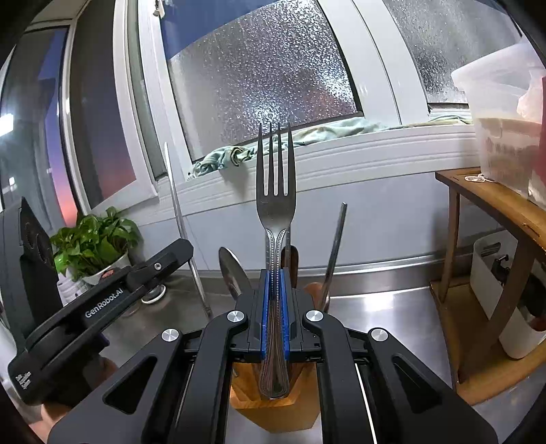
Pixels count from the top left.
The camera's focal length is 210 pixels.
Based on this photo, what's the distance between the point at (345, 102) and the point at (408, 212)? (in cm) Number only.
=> 19.2
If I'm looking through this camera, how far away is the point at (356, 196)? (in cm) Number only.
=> 28.3
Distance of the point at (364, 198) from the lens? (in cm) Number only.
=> 28.0
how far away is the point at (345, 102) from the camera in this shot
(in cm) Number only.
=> 27.0
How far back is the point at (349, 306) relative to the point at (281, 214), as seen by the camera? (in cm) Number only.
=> 17.5
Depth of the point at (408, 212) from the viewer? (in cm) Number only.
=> 26.5
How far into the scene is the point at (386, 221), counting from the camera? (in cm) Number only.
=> 28.3
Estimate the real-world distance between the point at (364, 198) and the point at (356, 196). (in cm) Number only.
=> 1.3
